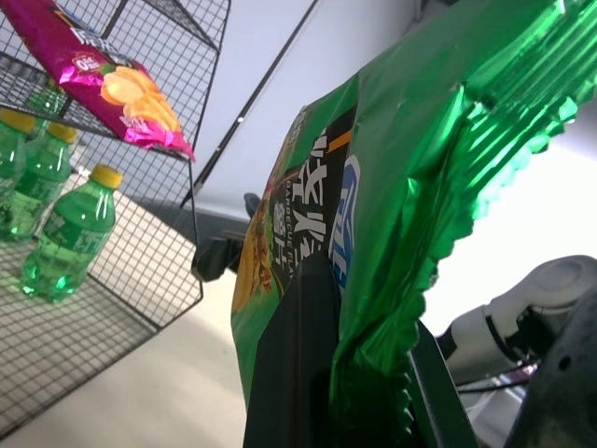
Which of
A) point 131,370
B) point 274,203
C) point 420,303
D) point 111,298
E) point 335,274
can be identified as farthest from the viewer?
point 111,298

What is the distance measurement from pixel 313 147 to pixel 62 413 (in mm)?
308

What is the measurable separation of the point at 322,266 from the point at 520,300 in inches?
12.76

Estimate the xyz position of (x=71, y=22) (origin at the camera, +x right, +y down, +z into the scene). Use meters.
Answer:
(-0.207, -0.188, 0.328)

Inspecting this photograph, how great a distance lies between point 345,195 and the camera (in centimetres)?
8.6

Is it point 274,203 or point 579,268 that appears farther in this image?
point 579,268

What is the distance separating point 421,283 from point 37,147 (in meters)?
0.462

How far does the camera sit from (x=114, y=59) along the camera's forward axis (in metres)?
0.343

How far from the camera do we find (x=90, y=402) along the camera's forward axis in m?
0.313

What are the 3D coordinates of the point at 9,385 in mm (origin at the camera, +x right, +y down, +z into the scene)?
(-227, 124, 284)

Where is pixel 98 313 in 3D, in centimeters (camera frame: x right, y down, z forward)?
(-23.2, 9.8, 42.1)

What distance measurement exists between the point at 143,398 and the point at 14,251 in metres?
0.236

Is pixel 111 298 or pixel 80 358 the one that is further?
pixel 111 298

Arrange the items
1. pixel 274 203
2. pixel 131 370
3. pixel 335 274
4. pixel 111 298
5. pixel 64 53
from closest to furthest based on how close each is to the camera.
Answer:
pixel 335 274, pixel 274 203, pixel 64 53, pixel 131 370, pixel 111 298

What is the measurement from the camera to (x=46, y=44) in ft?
0.978

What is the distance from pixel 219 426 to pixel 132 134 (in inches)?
11.82

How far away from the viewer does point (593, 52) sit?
0.190 feet

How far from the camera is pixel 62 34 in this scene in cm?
31.1

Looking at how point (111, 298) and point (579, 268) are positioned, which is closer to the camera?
point (579, 268)

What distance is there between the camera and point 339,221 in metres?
0.088

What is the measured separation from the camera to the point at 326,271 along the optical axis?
0.267 feet

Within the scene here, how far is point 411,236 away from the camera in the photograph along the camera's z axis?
61 mm

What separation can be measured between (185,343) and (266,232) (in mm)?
366
